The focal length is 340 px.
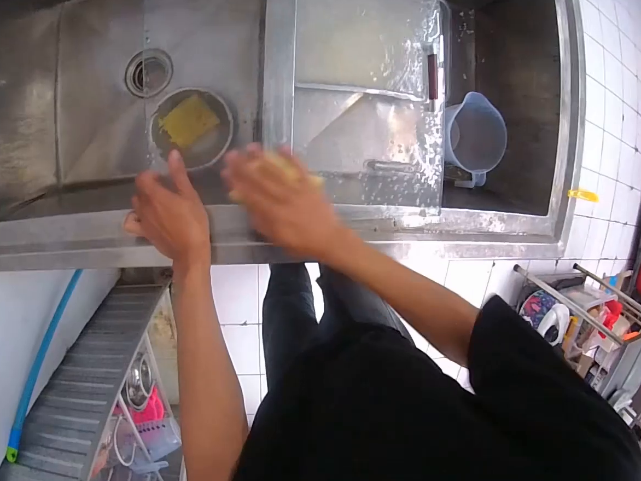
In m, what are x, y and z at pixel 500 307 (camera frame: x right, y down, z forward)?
(0.190, 0.066, 0.312)

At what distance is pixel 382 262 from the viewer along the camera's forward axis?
0.42 metres

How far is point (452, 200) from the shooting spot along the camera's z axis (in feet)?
2.48

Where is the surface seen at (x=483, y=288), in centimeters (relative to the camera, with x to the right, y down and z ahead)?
(89.6, 24.8, 167.3)

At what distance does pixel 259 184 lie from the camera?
412 mm

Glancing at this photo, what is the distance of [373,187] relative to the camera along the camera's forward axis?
46.9 centimetres

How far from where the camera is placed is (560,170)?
0.53m

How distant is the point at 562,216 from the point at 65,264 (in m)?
0.90

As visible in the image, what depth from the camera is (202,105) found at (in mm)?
624

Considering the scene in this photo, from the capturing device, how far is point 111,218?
0.43 meters

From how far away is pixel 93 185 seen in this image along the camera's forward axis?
0.69 m

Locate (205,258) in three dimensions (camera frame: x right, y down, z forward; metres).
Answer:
(-0.141, 0.021, 0.394)

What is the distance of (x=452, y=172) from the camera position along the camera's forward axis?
0.76 meters

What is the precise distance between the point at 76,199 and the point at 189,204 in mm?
514
